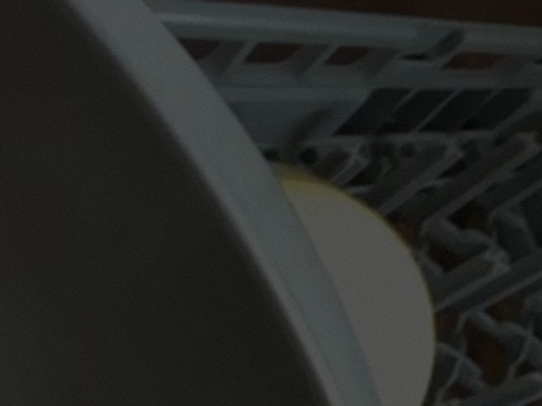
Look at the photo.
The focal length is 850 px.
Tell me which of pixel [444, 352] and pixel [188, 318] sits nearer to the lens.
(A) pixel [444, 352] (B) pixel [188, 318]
B
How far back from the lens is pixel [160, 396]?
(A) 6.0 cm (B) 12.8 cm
B
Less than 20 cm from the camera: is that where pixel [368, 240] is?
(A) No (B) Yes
A
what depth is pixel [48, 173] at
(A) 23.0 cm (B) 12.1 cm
B
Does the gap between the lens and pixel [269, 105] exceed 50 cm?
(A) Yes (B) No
B
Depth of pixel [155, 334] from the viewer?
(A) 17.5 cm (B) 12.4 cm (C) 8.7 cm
B
